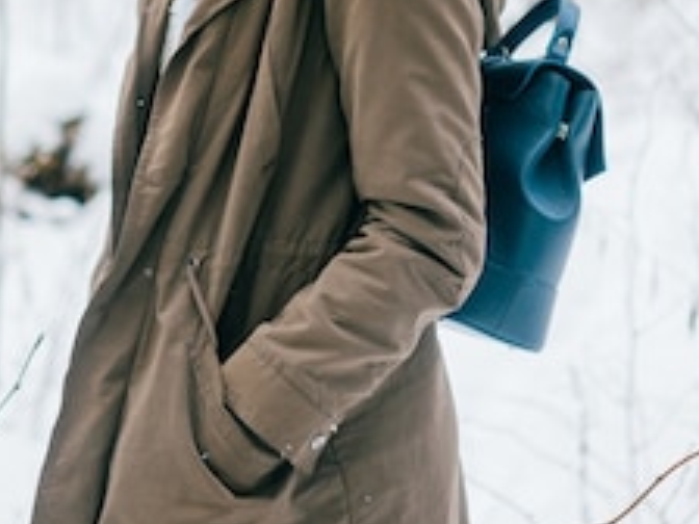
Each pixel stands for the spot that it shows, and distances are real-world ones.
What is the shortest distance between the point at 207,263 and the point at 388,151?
0.24 meters

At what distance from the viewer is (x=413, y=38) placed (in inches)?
39.4

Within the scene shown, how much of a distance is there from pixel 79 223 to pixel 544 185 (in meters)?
3.53

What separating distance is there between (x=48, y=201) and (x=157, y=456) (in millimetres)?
3547

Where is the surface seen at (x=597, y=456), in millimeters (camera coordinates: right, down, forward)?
(568, 439, 2584)

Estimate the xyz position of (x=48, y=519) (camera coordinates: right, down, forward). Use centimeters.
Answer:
(-34, 28, 119)

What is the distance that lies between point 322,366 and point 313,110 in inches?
10.6

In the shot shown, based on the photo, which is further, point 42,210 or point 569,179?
point 42,210

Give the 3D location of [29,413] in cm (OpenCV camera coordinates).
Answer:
(-88, 41, 291)

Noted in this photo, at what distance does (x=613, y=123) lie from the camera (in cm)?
579

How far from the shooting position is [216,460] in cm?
108

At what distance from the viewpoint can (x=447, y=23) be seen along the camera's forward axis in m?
1.01

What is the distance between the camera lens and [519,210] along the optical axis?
3.88ft

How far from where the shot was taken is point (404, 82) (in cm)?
100

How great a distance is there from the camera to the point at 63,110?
449 centimetres

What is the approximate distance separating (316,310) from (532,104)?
344mm

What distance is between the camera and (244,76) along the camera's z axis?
109 cm

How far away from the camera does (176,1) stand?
1.21 metres

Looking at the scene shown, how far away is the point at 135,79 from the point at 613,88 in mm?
5469

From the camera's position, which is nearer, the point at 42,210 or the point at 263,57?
the point at 263,57
